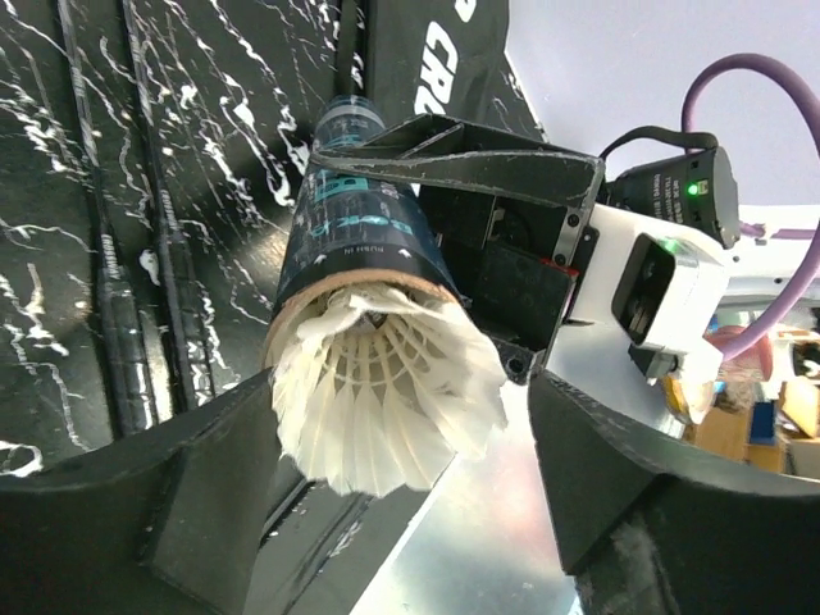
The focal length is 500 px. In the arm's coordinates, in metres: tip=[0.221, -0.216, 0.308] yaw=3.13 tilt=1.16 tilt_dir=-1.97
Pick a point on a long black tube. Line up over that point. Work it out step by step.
Long black tube: pixel (130, 387)
Going straight down, the gripper lands at: (154, 379)
Offset right in the picture ≈ -0.015 m
Offset up in the picture ≈ -0.006 m
Picture right, in the arm's axes = (cos(yaw), sin(yaw)) = (cos(3.13), sin(3.13)) = (-1.000, 0.012)
Picture up, in the arm's axes = (-sin(yaw), cos(yaw)) = (-0.012, -1.000)
Move = offset right * picture right + offset up * picture up = -0.015 * (-1.000, 0.012) + (-0.006) * (-0.012, -1.000) = (0.015, 0.006) m
New position = tip + move = (0.221, -0.216) + (0.015, 0.006) = (0.236, -0.210) m
Distance to move = sqrt(0.015^2 + 0.006^2) = 0.016 m
Already lined up (within 0.02 m)? 0.016 < 0.02, so yes
